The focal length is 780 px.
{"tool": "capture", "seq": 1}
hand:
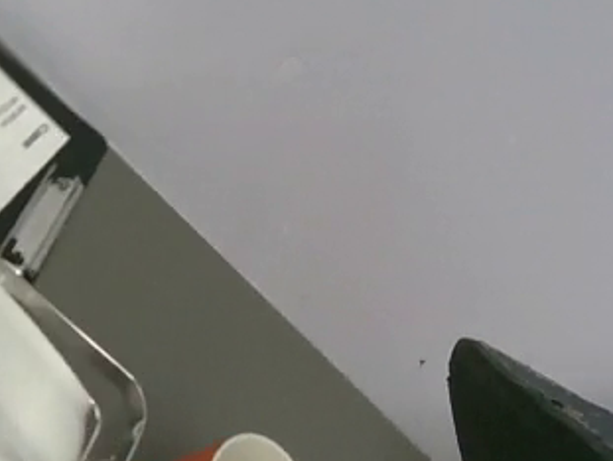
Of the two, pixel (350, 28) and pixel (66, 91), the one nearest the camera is pixel (350, 28).
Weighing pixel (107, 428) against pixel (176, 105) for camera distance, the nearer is pixel (107, 428).
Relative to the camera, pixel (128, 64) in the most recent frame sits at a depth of 56.7 centimeters.
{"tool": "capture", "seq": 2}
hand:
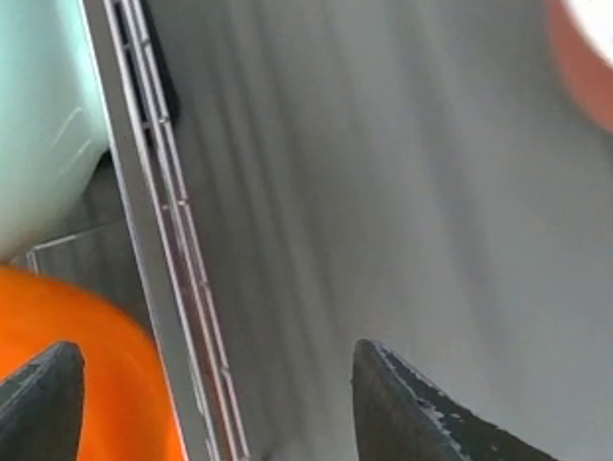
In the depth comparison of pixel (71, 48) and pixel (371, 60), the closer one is pixel (71, 48).
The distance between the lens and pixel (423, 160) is 27.3 centimeters.
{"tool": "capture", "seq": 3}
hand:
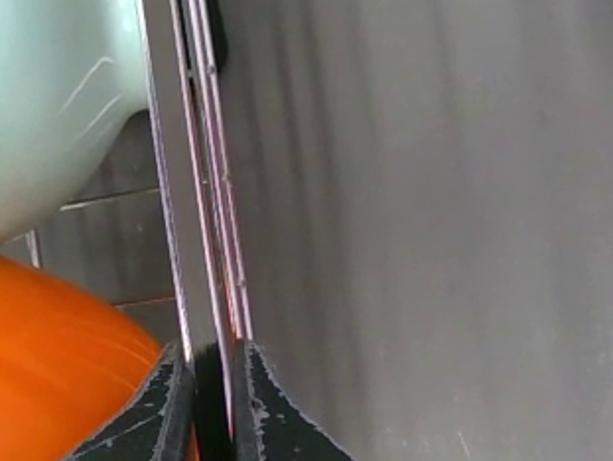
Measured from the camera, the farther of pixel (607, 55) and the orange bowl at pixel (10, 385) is pixel (607, 55).
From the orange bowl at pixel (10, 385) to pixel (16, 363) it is 0.4 centimeters.
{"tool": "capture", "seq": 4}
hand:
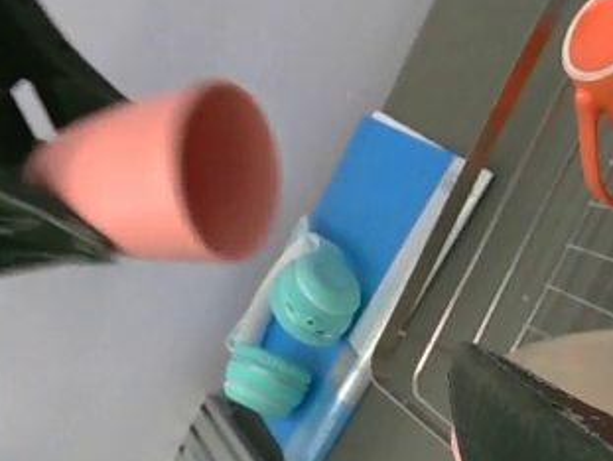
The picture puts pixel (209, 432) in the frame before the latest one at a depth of 10.1 centimeters.
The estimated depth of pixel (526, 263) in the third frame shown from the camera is 21.8 centimeters.
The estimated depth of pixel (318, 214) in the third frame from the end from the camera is 28.0 centimeters.
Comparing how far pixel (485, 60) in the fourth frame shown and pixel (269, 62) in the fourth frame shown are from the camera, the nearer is pixel (485, 60) in the fourth frame shown.
